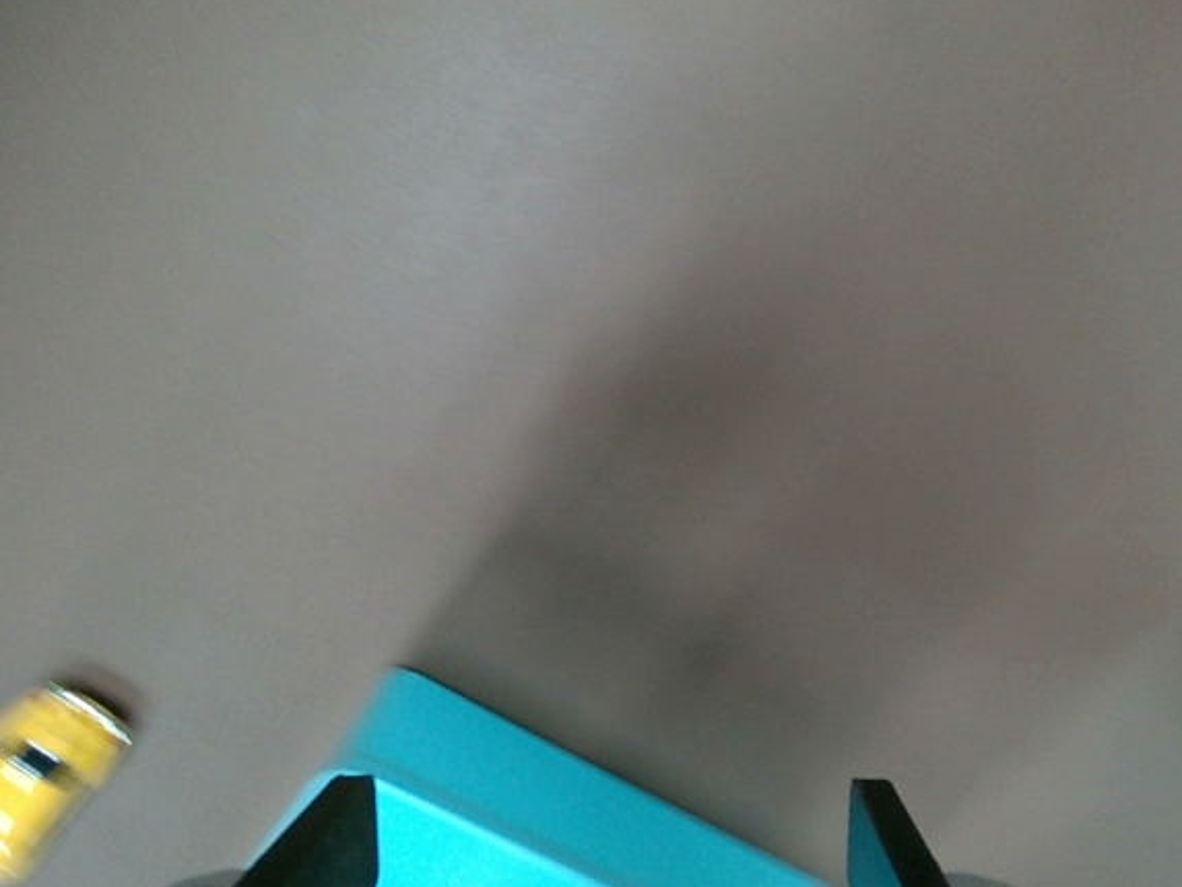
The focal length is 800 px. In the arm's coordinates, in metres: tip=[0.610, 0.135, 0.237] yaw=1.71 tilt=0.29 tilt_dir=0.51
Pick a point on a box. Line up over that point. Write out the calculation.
Box: at (601, 865)
Where the gripper would land: (591, 453)
Gap right in the image ≈ -0.007 m
Gap up in the image ≈ -0.162 m
Image right, in the arm's axes = (cos(yaw), sin(yaw)) = (cos(1.71), sin(1.71)) = (-0.139, 0.990)
Image up, in the arm's axes = (-sin(yaw), cos(yaw)) = (-0.990, -0.139)
Move = gap right · image right + gap up · image up = -0.007 · (-0.139, 0.990) + (-0.162) · (-0.990, -0.139) = (0.161, 0.016) m
Goal = tip + move = (0.610, 0.135) + (0.161, 0.016) = (0.771, 0.151) m
Distance to move = √(0.161² + 0.016²) = 0.162 m
Lined up before moving (within 0.02 m)? 0.162 ≥ 0.02, so no
